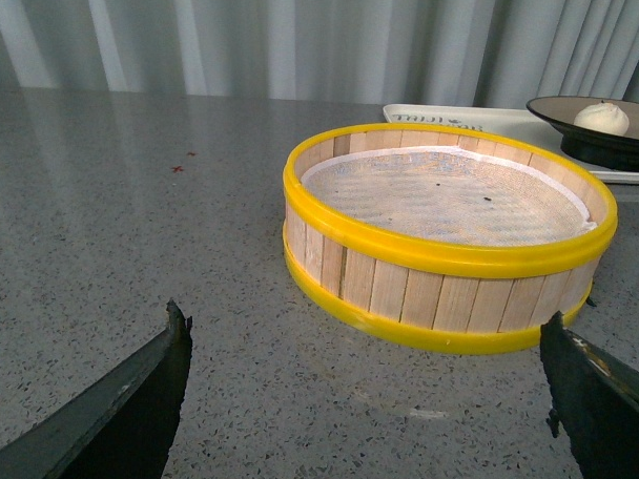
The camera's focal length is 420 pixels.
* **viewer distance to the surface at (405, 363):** 22 centimetres
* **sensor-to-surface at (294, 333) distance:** 24 centimetres
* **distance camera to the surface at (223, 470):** 17 centimetres
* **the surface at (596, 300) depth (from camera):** 28 centimetres
